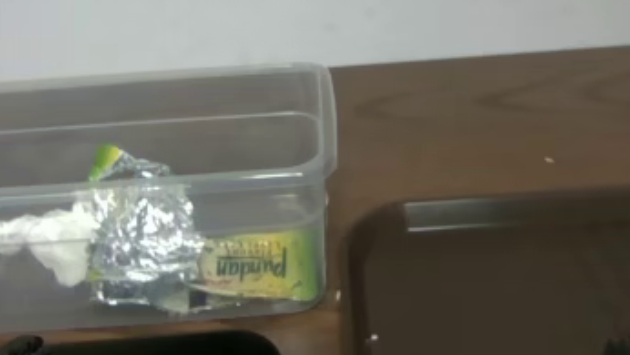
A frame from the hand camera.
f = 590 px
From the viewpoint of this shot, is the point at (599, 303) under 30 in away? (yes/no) yes
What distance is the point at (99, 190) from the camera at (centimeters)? about 28.1 cm
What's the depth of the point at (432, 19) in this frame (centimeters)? about 60.3 cm
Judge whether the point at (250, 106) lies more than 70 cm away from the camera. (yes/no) no
